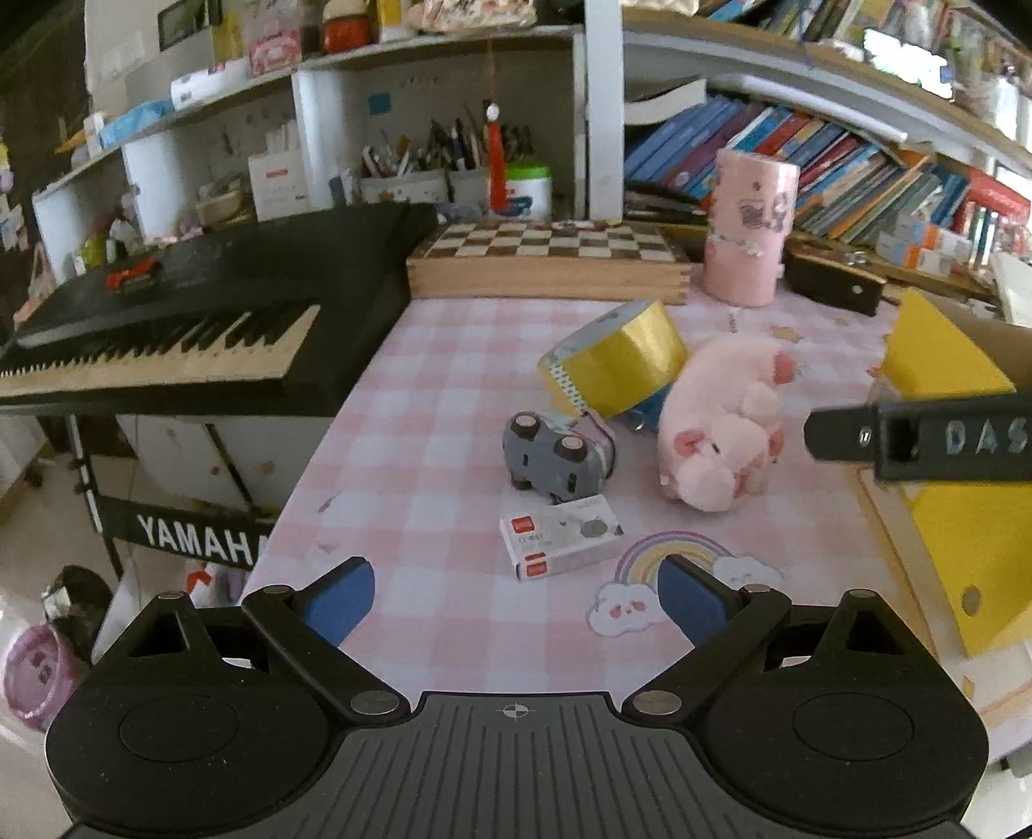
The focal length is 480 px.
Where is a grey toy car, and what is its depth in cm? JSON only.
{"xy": [560, 458], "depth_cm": 24.7}
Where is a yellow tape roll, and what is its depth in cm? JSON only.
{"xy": [629, 353], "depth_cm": 26.2}
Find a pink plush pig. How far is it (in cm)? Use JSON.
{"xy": [722, 432], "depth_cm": 23.4}
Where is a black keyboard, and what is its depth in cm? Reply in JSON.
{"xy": [270, 319], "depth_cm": 44.3}
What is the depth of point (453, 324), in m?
0.441
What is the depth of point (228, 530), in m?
0.747
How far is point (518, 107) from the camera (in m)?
0.673
